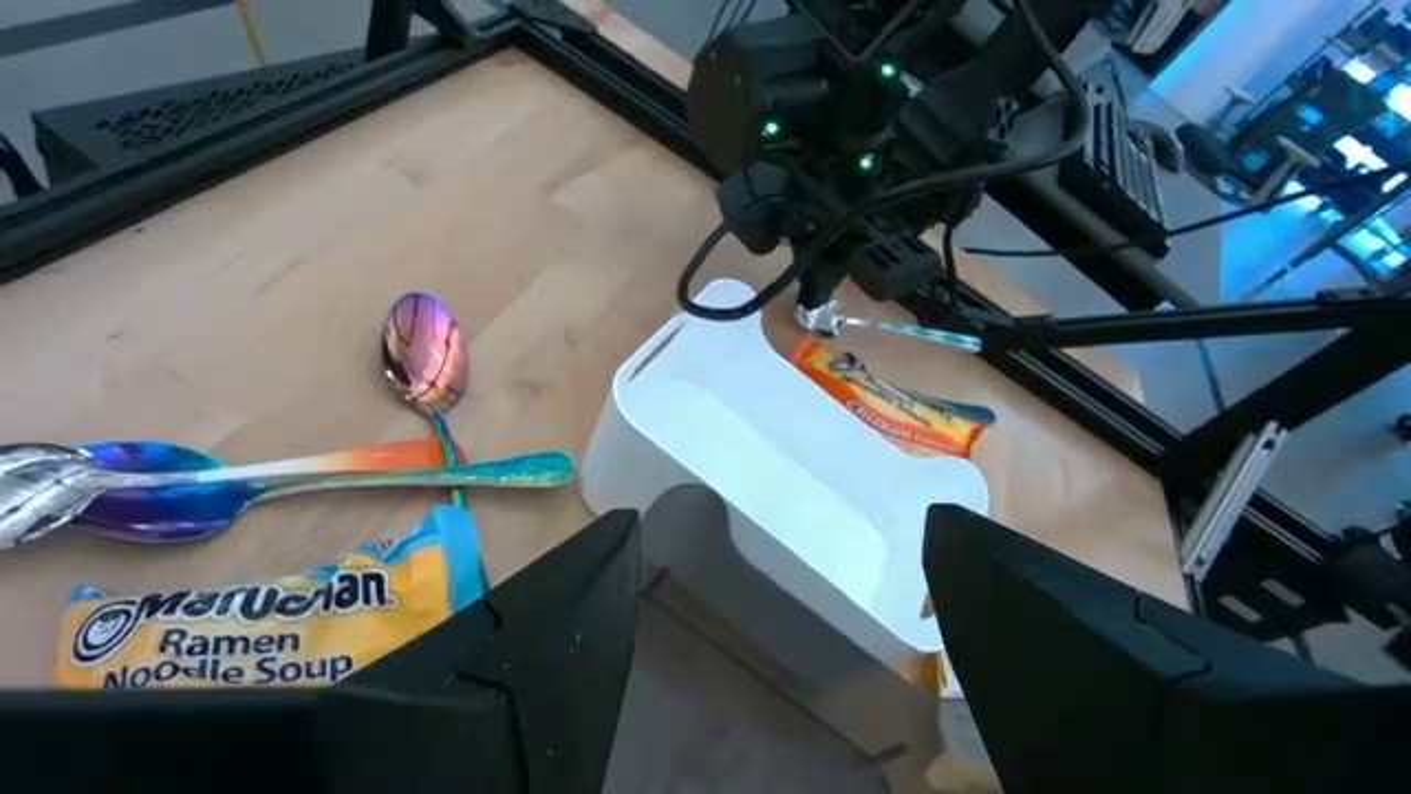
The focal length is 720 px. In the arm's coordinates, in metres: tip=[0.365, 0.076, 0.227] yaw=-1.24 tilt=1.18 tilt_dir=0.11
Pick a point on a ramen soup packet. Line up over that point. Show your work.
Ramen soup packet: pixel (263, 607)
Spot straight below the gripper: below the image
Gap right in the image ≈ -0.083 m
Gap up in the image ≈ 0.047 m
Image right, in the arm's axes = (cos(yaw), sin(yaw)) = (cos(-1.24), sin(-1.24)) = (0.325, -0.946)
Image up, in the arm's axes = (-sin(yaw), cos(yaw)) = (0.946, 0.325)
Move = gap right * image right + gap up * image up = -0.083 * (0.325, -0.946) + 0.047 * (0.946, 0.325) = (0.017, 0.094) m
New position = tip + move = (0.365, 0.076) + (0.017, 0.094) = (0.382, 0.170) m
Distance to move = sqrt(0.017^2 + 0.094^2) = 0.096 m
Lined up to begin with (within 0.02 m)? 0.096 >= 0.02, so no
